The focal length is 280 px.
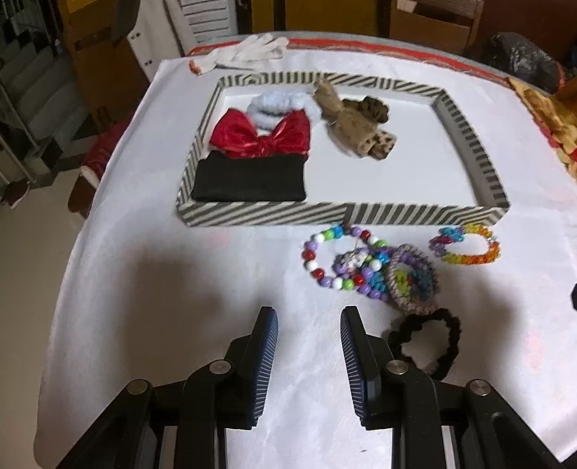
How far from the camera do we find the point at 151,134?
0.334 meters

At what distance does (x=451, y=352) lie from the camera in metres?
0.183

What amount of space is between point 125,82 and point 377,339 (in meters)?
1.129

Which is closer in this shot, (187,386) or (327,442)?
(187,386)

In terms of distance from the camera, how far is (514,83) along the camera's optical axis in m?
0.440

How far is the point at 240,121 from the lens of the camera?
0.274 metres

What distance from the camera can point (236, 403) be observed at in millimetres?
68

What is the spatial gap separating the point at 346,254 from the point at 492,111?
0.432 meters

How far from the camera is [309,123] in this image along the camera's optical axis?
28.7 cm

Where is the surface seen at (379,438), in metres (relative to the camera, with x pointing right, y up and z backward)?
(0.066, -0.155, -0.161)

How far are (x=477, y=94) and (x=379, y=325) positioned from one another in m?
0.495

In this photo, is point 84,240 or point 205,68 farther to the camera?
point 205,68

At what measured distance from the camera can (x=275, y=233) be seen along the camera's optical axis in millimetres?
250

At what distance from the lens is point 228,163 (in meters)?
0.251

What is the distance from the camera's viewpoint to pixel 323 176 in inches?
11.10

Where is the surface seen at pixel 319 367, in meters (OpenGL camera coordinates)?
(0.022, -0.100, -0.192)

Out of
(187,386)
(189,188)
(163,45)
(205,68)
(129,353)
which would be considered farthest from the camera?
(163,45)

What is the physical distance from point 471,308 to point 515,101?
1.768 feet

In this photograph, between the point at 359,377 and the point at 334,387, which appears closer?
the point at 359,377

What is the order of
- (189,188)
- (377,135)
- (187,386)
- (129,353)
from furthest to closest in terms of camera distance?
(377,135), (189,188), (129,353), (187,386)

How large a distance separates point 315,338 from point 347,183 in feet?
0.511

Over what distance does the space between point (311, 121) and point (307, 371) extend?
255 mm

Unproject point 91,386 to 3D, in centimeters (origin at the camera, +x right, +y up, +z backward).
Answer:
(-18.5, -13.5, -17.9)
